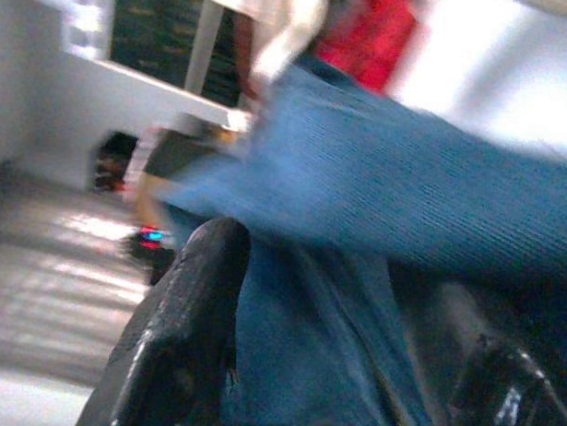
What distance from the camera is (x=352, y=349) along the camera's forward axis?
0.114 metres

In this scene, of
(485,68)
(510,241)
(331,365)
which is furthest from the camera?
(485,68)

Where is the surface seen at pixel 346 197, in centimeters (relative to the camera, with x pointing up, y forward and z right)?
(0.3, 7.2, 1.2)

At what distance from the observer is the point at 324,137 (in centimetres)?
7.9

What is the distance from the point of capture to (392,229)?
0.068 m

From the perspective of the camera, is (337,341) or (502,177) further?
(337,341)

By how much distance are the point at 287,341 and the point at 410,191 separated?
0.241ft

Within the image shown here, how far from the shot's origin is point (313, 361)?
0.118m

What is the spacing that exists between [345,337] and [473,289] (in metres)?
0.060

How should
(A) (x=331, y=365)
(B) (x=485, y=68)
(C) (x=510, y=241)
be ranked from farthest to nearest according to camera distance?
(B) (x=485, y=68) > (A) (x=331, y=365) > (C) (x=510, y=241)

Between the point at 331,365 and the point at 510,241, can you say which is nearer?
the point at 510,241

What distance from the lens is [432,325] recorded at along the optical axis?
67mm

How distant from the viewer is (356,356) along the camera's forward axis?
0.371 ft

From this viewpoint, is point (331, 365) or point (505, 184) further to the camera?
point (331, 365)

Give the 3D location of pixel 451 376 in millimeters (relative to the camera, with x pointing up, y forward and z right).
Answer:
(-28, 64, 29)

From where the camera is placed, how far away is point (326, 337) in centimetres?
11.8

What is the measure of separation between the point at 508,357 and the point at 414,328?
0.058ft

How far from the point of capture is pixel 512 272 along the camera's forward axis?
6.3 cm

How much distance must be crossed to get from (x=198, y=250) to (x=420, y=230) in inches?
1.67

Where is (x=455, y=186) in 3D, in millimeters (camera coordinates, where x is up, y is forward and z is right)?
(5, 65, 30)

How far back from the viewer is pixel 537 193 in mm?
61

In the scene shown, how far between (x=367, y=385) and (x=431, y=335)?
0.052 metres

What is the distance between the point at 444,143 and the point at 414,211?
0.049 feet
